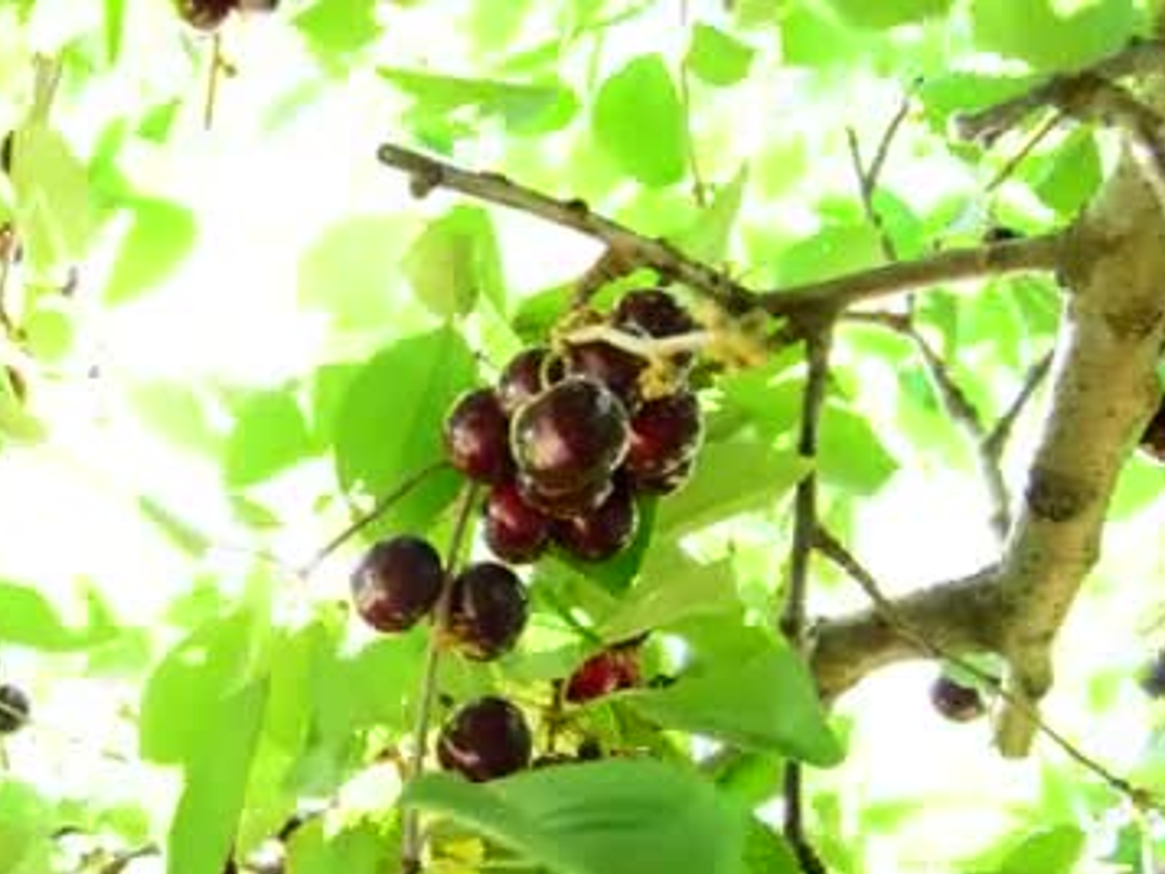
From the camera's point of view, which is nearer: the green leaf located at 605,833 or the small branch located at 572,220?
Closer: the green leaf
Length of the straight line joining the cherry stem located at 370,516 and the cluster of cherry located at 543,503? (Unit: cm)
roughly 2.9 cm
For this image, is the camera closer to pixel 934,634 or not, when compared with the cluster of cherry located at 543,503? (Y/N)
N.
The dark red cherry located at 569,435 or pixel 122,272, which one's closer?
Pretty sure it's the dark red cherry located at 569,435.
